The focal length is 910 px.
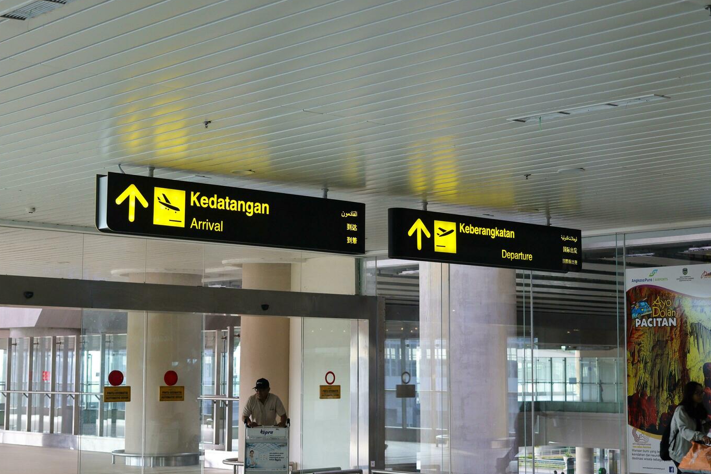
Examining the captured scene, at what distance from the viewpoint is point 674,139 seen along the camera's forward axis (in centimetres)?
723

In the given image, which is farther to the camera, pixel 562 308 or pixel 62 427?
pixel 62 427

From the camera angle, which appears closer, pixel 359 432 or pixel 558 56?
pixel 558 56

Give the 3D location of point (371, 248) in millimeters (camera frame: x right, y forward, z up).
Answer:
(252, 14401, -182)

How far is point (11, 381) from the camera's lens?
25091 mm

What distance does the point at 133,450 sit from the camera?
11177mm

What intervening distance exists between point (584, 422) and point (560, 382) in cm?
63

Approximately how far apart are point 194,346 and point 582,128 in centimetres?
651

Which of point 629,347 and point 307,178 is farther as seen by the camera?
point 629,347

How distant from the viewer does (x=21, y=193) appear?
9.66 m

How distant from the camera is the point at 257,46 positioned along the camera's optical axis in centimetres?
506

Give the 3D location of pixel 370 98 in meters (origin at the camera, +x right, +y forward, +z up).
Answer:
(0.10, 6.11, 0.94)

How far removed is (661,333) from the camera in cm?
1178

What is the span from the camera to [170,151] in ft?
25.4

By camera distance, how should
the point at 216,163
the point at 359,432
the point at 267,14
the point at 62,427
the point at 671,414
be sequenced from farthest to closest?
the point at 62,427
the point at 359,432
the point at 671,414
the point at 216,163
the point at 267,14

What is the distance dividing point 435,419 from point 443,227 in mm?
5795

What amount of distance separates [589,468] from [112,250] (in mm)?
6908

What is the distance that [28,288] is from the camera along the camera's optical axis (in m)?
10.5

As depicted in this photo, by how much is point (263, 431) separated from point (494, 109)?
6.74 meters

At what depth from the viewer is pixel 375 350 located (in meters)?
14.4

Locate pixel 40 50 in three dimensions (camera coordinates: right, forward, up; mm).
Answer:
(-1779, 5118, 1057)

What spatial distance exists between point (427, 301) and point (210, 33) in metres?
9.69

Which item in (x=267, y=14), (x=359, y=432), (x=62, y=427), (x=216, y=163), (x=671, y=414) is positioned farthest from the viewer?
(x=62, y=427)
